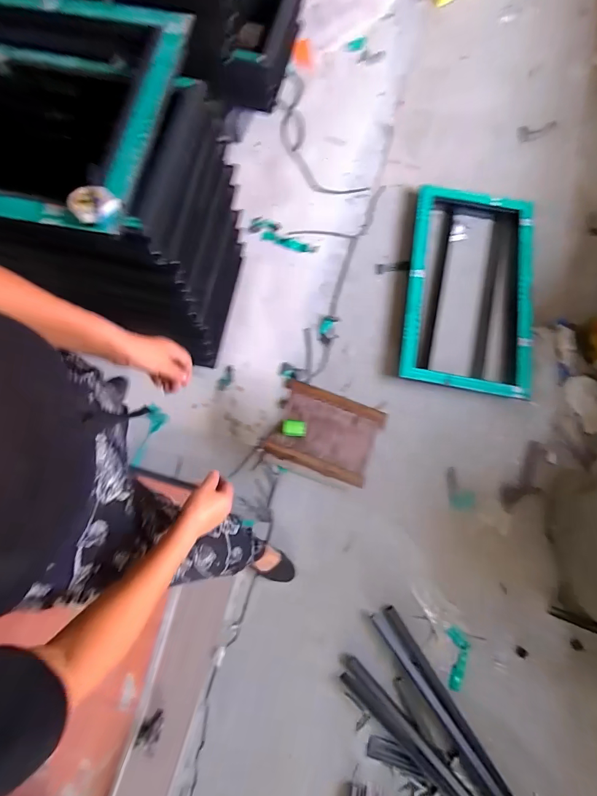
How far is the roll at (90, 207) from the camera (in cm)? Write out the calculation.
Edge pixels: (66, 205), (121, 205)
Physical size ≈ 9.7 cm
Size in the image = 121 - 66 = 55 px
Focal length ≈ 380 px
Distance = focal length · physical size / size in the image = 380 · 9.7 / 55 = 67.0 cm
